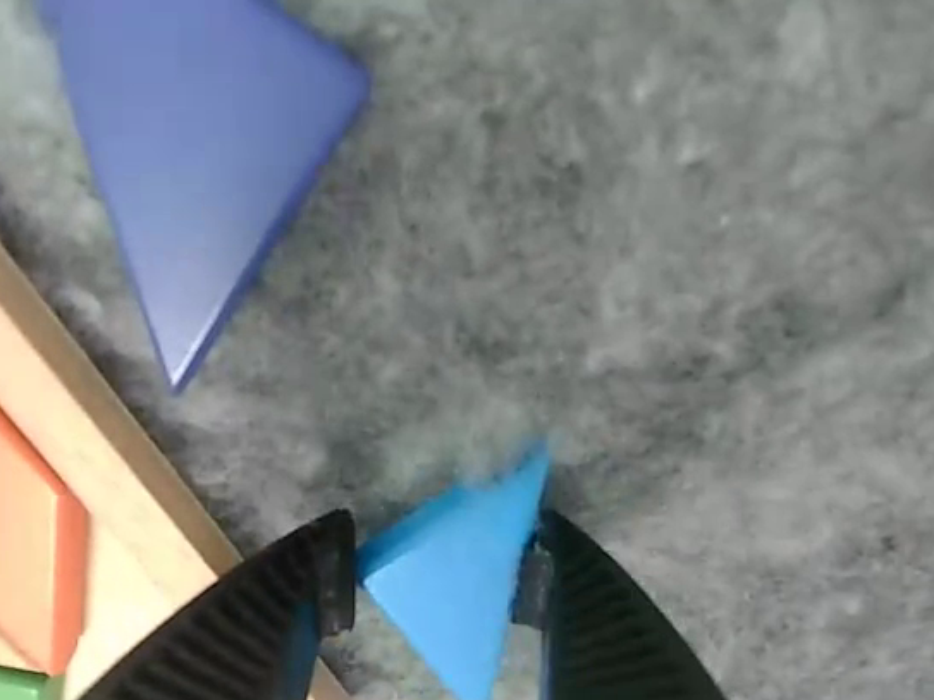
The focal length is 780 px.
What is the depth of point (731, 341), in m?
0.105
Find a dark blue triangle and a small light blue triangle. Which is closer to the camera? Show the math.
Dark blue triangle: at (200, 147), depth ≈ 9.0 cm
Small light blue triangle: at (458, 568), depth ≈ 11.3 cm
Depths: 9.0 < 11.3
Closer to the camera: dark blue triangle
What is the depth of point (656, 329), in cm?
10.5
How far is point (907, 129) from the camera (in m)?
0.092
